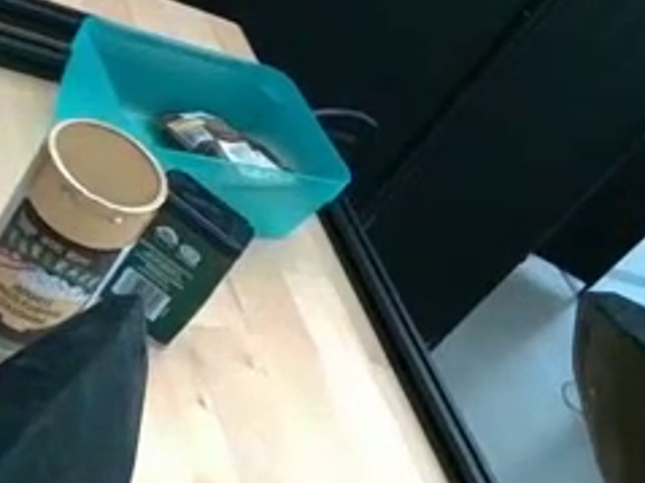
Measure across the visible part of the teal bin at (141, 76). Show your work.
Physical size ≈ 19.8 cm
Edges: (77, 39), (337, 193)
Apparent size = √((337 − 77)² + (193 − 39)²) = 302 px
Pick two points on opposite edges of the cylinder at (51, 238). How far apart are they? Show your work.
Physical size ≈ 5.4 cm
Edges: (5, 206), (107, 277)
Apparent size = √((107 − 5)² + (277 − 206)²) = 124 px
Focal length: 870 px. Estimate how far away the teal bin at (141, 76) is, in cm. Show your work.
Distance from the camera = focal length × physical size / apparent size = 870 × 19.8 / 302 = 57.0 cm
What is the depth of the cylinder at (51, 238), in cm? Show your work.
Distance from the camera = focal length × physical size / apparent size = 870 × 5.4 / 124 = 37.9 cm
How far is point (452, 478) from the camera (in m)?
0.535
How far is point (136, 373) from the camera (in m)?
0.101
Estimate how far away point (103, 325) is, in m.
0.094
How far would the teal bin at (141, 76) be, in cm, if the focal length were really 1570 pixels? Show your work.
Distance from the camera = focal length × physical size / apparent size = 1570 × 19.8 / 302 = 102.9 cm
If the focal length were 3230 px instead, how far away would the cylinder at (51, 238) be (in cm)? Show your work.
Distance from the camera = focal length × physical size / apparent size = 3230 × 5.4 / 124 = 140.7 cm
